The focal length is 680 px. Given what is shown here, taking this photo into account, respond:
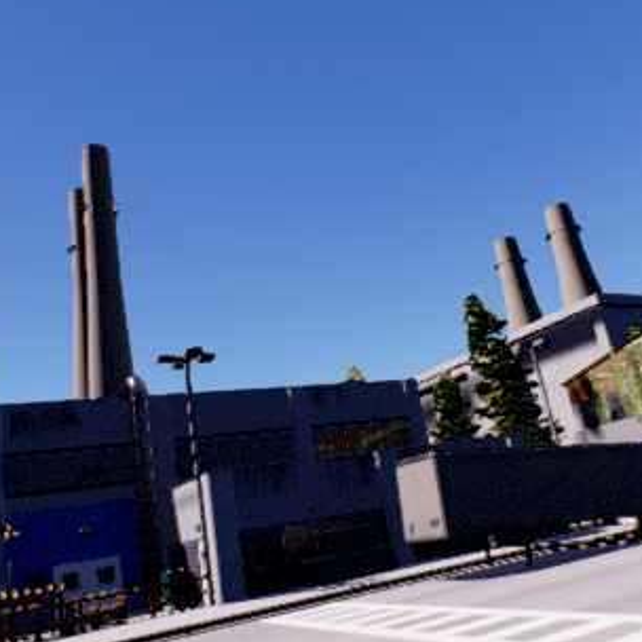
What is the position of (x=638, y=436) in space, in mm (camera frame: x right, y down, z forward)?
(15598, 5734, 33300)

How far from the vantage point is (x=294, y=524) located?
28240mm

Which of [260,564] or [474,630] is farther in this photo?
[260,564]

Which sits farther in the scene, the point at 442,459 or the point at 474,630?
the point at 442,459

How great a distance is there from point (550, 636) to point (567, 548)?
17.3 metres

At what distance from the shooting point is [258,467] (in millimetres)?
28320

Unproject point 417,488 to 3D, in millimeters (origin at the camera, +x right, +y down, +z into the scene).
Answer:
(3403, 6018, 24058)

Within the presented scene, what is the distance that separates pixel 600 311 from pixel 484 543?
109 ft

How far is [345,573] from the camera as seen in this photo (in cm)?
2725

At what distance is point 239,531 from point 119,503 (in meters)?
8.83

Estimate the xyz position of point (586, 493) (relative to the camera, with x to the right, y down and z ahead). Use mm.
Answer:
(10048, 6593, 25743)

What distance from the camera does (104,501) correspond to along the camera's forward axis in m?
32.5

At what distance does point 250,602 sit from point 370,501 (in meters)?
7.65

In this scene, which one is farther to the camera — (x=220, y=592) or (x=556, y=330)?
(x=556, y=330)

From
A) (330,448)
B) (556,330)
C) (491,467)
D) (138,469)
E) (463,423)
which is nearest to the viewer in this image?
(491,467)

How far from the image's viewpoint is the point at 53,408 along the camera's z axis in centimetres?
3306

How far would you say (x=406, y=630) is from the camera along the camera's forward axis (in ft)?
49.8

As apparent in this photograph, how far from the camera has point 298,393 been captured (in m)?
39.1

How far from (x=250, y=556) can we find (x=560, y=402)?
38.5 m

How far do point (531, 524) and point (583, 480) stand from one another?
3384 millimetres

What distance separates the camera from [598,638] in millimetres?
11328

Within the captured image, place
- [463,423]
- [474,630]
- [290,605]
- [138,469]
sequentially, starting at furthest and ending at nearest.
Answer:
[463,423]
[138,469]
[290,605]
[474,630]

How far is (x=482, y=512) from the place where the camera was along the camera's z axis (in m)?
23.3
